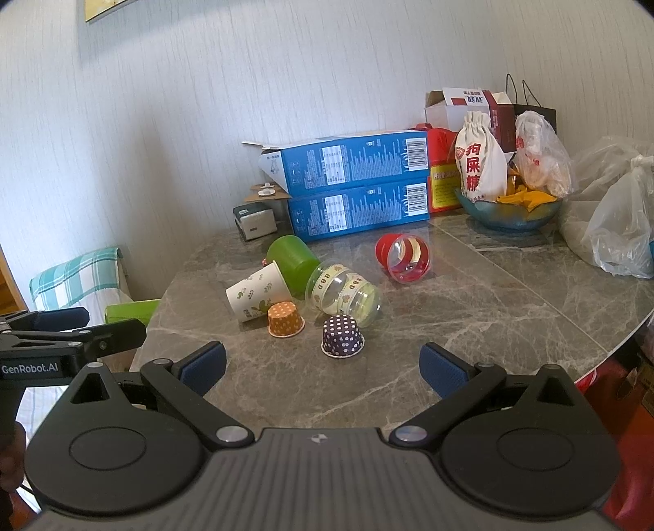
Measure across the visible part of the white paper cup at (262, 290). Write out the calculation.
True span: about 8.0 cm
Edges: (231, 307), (283, 280)
Apparent span = sqrt((283 - 231)^2 + (307 - 280)^2) = 59 px
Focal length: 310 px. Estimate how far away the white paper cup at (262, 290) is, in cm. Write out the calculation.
Distance = focal length * true span / apparent span = 310 * 8.0 / 59 = 42.0 cm
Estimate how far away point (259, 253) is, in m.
0.65
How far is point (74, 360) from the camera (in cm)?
10.6
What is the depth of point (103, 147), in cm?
68.0
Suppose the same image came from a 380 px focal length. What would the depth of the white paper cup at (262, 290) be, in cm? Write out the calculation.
Distance = focal length * true span / apparent span = 380 * 8.0 / 59 = 51.5 cm
